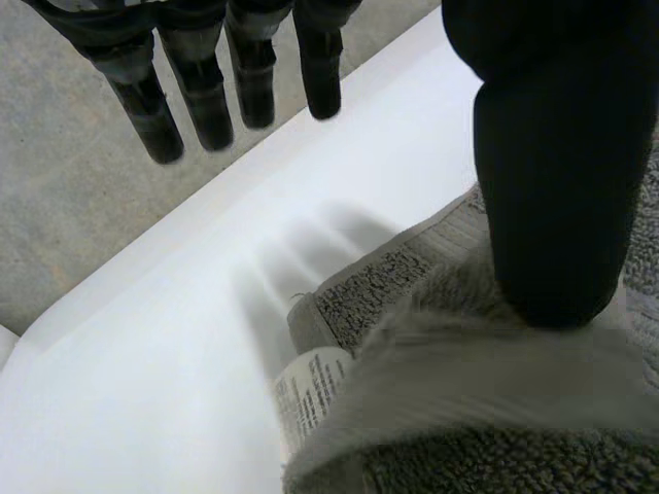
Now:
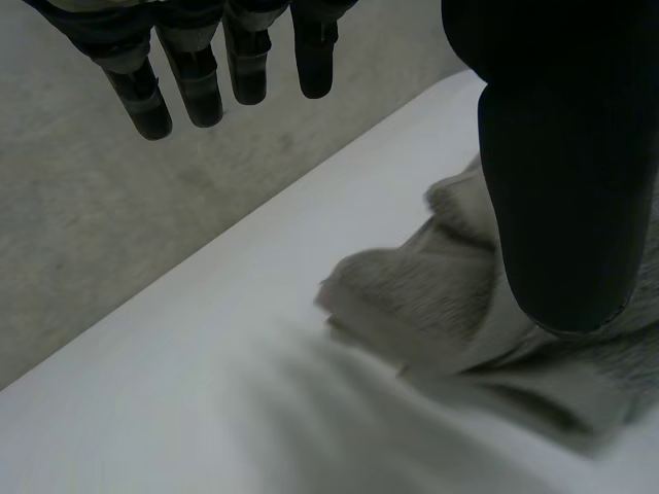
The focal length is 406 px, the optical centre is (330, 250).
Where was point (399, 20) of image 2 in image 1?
out of view
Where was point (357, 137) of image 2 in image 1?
out of view
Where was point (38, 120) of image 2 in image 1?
out of view
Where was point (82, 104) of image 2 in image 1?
out of view
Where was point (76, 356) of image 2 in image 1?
[218, 194]
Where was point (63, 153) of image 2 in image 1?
out of view
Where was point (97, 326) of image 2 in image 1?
[231, 168]
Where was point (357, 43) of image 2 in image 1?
out of view
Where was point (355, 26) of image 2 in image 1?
out of view
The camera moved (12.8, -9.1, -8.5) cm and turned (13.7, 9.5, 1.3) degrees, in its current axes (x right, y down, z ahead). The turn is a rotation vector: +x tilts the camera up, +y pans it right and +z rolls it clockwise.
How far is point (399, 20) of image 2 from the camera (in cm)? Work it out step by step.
Same point in image 1: out of view, so can't triangulate
Depth by eye ≈ 85.6 cm
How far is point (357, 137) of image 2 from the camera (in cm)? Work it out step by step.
Same point in image 1: out of view, so can't triangulate
Depth by eye ≈ 83.2 cm
